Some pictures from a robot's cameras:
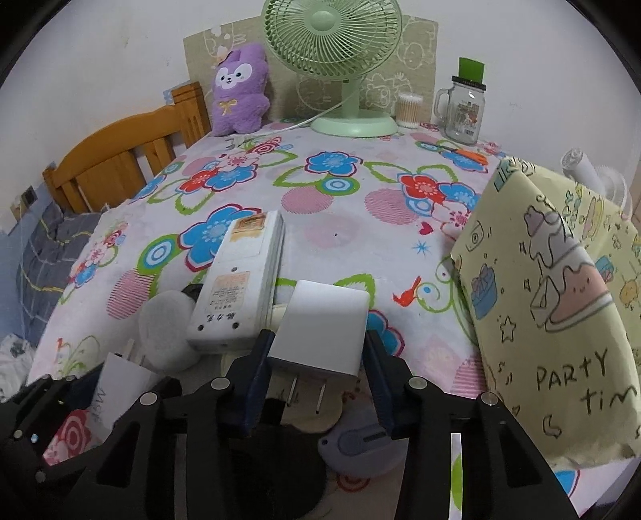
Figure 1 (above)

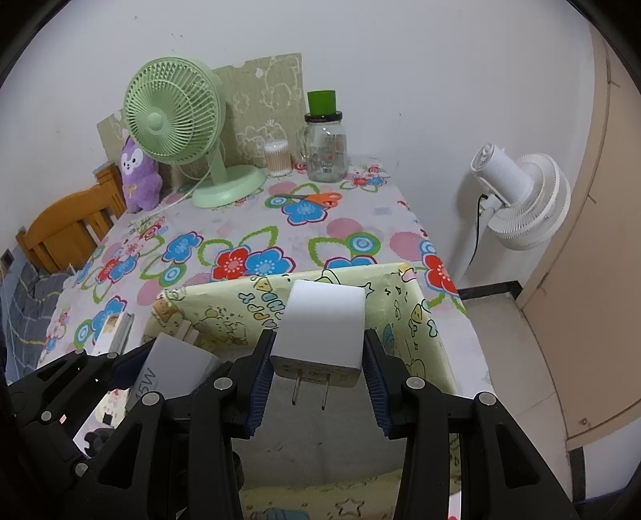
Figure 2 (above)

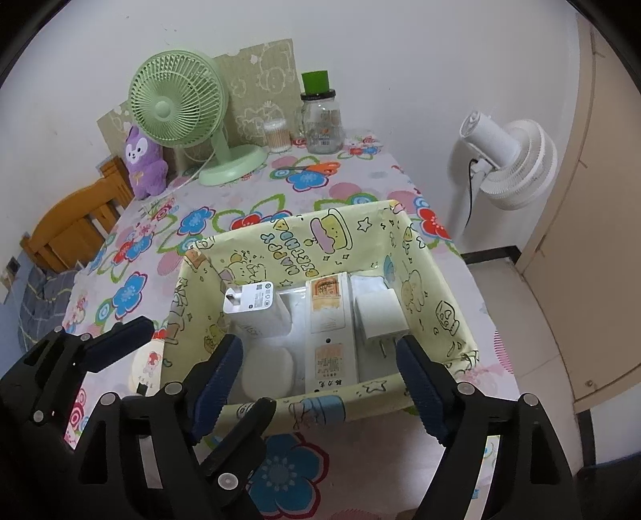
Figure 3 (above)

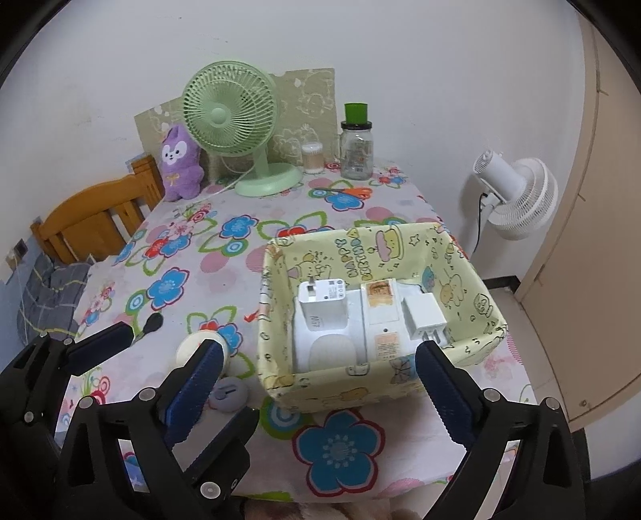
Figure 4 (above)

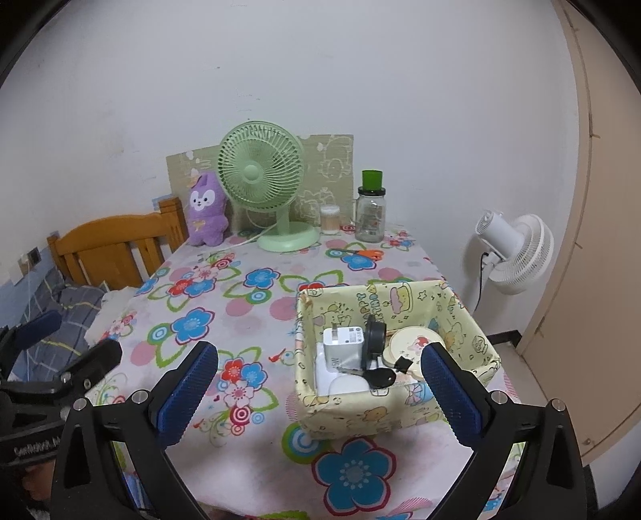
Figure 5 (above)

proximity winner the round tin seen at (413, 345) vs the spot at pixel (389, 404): The spot at pixel (389, 404).
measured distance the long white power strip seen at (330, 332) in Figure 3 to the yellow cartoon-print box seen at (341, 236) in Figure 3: 0.085 m.
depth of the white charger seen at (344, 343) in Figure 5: 0.268 m.
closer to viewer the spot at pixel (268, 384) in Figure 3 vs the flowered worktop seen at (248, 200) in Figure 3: The spot at pixel (268, 384) in Figure 3.
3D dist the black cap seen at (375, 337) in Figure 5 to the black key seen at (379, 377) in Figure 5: 0.047 m.
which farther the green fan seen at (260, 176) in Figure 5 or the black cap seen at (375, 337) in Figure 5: The green fan.
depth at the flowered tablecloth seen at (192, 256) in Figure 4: 0.403 m.
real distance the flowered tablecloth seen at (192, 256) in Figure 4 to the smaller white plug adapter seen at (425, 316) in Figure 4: 0.383 m.
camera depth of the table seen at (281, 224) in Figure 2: 0.383 m.
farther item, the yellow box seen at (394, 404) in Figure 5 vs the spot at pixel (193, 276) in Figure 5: The spot at pixel (193, 276) in Figure 5.
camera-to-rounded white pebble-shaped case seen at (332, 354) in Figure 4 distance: 0.232 m.
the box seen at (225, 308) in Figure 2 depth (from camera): 0.178 m.
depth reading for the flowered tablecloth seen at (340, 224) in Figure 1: 0.215 m.
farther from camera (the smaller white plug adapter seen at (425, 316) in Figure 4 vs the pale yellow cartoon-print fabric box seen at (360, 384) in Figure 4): The smaller white plug adapter.
